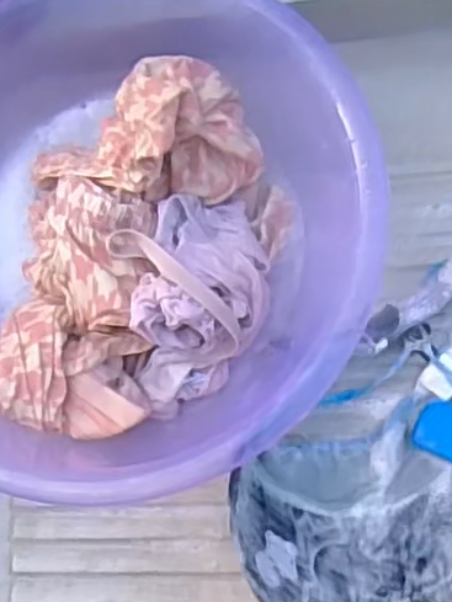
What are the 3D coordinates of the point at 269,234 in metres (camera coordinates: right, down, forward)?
(0.028, -0.044, 0.515)

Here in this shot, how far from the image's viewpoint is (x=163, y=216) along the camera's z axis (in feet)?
1.57

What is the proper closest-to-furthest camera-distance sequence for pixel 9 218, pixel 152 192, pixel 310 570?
pixel 310 570, pixel 152 192, pixel 9 218

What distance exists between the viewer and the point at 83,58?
1.798ft

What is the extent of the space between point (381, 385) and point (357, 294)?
0.11m

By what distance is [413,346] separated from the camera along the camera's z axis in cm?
49.7

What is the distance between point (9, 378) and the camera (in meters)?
0.46

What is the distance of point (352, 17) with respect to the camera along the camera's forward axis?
556 mm

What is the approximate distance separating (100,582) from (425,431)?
234 millimetres

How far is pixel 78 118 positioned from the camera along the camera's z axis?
55.4cm

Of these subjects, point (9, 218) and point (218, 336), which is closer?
point (218, 336)

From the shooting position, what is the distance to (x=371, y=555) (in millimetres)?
453

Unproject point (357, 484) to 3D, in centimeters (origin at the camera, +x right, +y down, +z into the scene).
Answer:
(8.2, 11.5, 47.6)

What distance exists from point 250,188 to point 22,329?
6.86 inches

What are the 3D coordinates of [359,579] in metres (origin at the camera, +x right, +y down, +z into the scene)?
(0.078, 0.164, 0.445)

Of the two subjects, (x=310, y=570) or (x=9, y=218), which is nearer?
(x=310, y=570)

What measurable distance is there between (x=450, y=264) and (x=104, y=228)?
21.9 centimetres

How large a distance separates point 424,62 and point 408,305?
182mm

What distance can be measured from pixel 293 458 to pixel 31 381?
0.17 m

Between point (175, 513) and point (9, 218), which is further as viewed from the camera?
point (9, 218)

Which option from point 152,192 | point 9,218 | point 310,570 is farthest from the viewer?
point 9,218

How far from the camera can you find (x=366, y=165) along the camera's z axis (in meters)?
0.42

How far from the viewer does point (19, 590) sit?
49.7 centimetres
